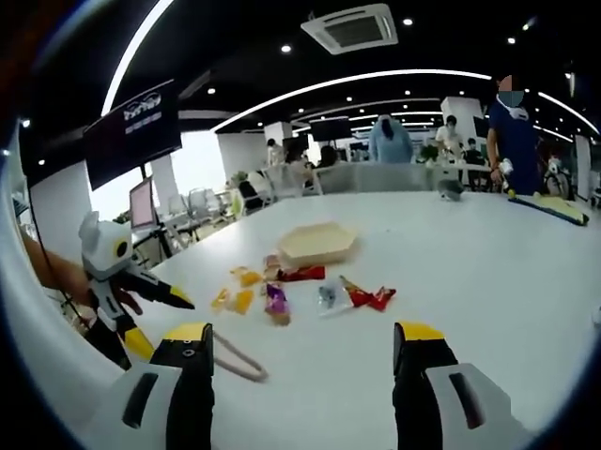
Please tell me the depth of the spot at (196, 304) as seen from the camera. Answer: 0.349 metres
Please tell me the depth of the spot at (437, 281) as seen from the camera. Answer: 0.284 metres
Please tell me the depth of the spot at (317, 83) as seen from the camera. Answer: 3.179 metres
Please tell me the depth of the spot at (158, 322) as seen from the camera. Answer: 0.291 metres
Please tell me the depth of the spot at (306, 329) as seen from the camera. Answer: 0.260 metres
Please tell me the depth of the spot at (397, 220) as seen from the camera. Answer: 0.588 metres
